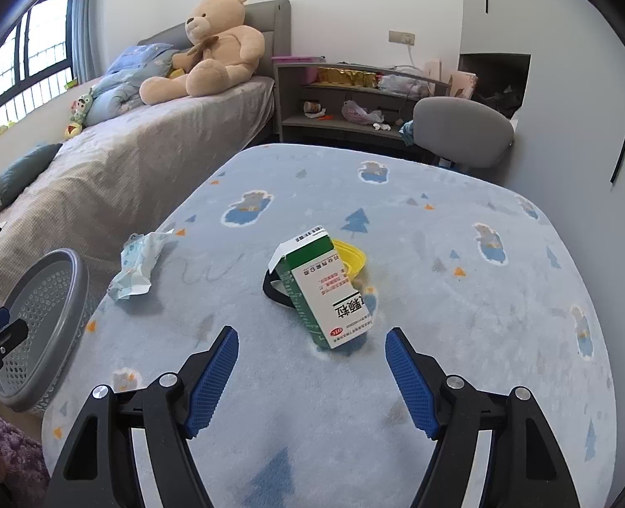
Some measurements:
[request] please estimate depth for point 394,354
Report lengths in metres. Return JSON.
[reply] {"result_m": 0.101}
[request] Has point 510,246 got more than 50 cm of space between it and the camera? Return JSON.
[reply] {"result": false}
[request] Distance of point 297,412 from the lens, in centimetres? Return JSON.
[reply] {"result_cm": 15.9}
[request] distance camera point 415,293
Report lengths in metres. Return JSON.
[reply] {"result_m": 0.238}
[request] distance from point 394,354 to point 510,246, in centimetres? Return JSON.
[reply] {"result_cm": 32.9}
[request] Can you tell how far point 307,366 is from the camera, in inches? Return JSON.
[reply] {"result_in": 7.3}
